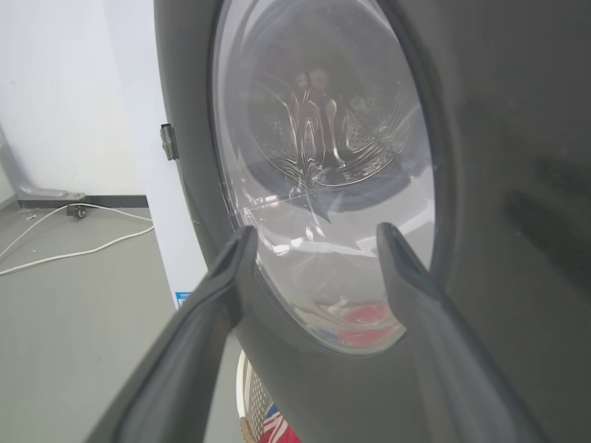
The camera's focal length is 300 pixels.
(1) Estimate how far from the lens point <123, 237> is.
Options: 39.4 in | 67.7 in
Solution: 39.4 in
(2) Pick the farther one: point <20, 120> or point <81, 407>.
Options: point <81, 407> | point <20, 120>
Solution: point <20, 120>
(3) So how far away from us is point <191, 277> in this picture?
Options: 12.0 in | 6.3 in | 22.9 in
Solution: 22.9 in
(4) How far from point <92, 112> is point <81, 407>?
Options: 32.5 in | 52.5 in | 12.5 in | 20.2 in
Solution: 32.5 in
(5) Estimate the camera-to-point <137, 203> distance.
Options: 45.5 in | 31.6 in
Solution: 45.5 in
